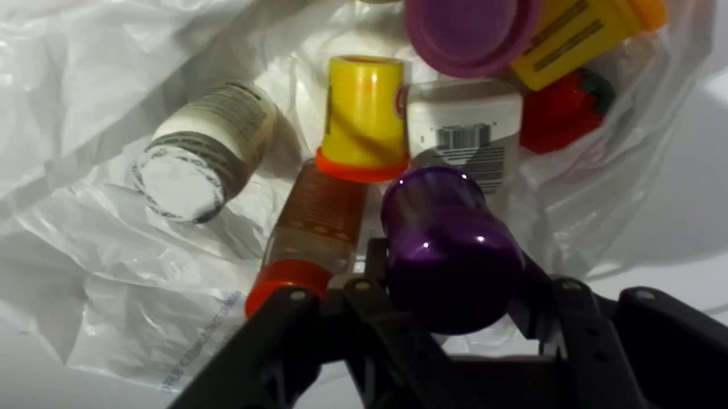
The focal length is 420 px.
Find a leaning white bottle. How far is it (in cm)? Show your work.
Location: (210, 148)
Endpoints: (172, 114), (243, 188)
Size in the image = √((243 − 172)² + (188 − 114)²) = 103 px
True size ≈ 4.5 cm
Depth = focal length × true size ÷ size in the image = 420 × 4.5 ÷ 103 = 18.3 cm
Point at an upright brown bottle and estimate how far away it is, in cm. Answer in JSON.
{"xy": [321, 218], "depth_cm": 21.0}
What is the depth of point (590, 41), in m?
0.174
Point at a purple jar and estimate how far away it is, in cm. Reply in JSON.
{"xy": [449, 255], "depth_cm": 12.5}
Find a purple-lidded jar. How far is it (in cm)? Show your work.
Location: (466, 28)
Endpoints: (409, 39), (530, 39)
Size in the image = 530 − 409 = 121 px
True size ≈ 4.8 cm
Depth = focal length × true size ÷ size in the image = 420 × 4.8 ÷ 121 = 16.7 cm
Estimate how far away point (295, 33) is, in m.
0.219
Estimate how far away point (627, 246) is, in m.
0.288
